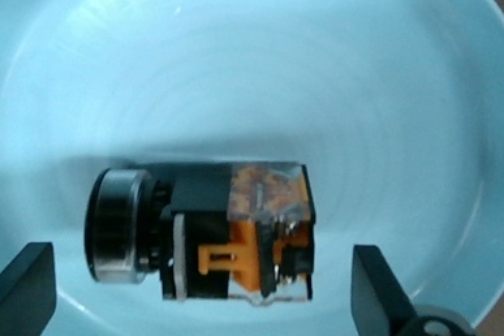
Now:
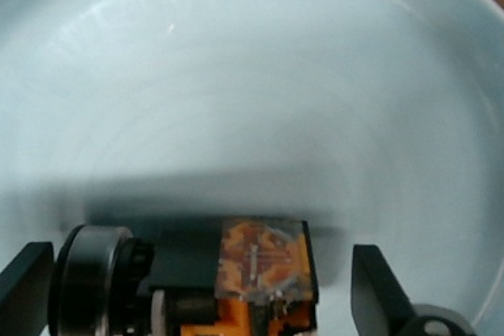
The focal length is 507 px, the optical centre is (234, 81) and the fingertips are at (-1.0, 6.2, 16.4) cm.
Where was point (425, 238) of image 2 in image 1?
[407, 186]
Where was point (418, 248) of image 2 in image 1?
[401, 194]
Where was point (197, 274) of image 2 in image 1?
[212, 199]
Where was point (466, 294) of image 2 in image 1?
[442, 239]
